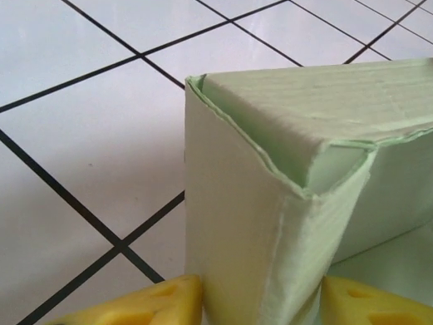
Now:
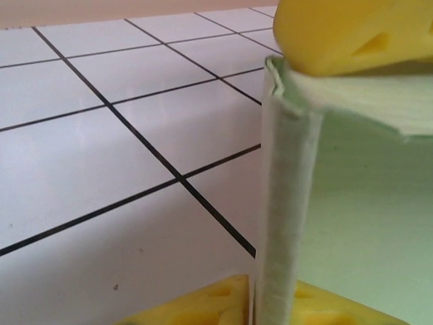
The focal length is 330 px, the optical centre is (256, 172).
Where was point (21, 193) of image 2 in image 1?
[121, 165]
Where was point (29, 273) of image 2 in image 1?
[183, 240]
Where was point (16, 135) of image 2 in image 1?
[68, 98]
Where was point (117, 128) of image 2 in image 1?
[167, 85]
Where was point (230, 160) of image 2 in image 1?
hidden
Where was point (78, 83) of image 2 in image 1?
[89, 26]
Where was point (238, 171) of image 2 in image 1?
hidden
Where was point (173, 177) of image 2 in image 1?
hidden
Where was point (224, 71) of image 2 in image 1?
[230, 11]
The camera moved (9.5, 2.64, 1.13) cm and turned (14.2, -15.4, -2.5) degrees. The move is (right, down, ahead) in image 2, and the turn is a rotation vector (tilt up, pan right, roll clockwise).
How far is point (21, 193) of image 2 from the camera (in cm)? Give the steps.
Match in image 1: (121, 165)
Lens distortion: small
Without the rotation = (121, 165) rotated by (-14.2, 15.4, 2.5) degrees = (213, 242)
Disparity in x = 213 - 21 = 192 px
Pixels from centre = 213 - 256 = -43 px
Depth = (focal length · move right - pixels from centre · move ahead) / disparity = (330 · 9.5 - (-43) · 1.13) / 192 = (3135 - (-48.59)) / 192 = 3183.59 / 192 = 16.6 cm
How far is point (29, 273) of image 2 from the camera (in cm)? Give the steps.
Match in image 1: (183, 240)
Lens distortion: small
Without the rotation = (183, 240) rotated by (-14.2, 15.4, 2.5) degrees = (266, 328)
Disparity in x = 266 - 29 = 237 px
Pixels from centre = 266 - 256 = 10 px
Depth = (focal length · move right - pixels from centre · move ahead) / disparity = (330 · 9.5 - 10 · 1.13) / 237 = (3135 - 11.3) / 237 = 3123.7 / 237 = 13.2 cm
